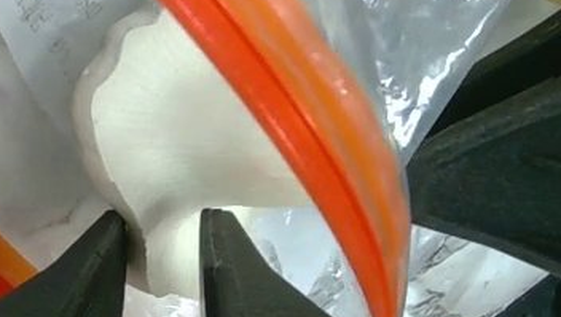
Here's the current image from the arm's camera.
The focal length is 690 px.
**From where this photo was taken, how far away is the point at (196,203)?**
Maybe 149 mm.

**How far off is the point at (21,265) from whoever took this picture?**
Roughly 151 mm from the viewpoint.

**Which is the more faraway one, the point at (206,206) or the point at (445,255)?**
the point at (445,255)

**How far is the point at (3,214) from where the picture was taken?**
Close to 154 mm.

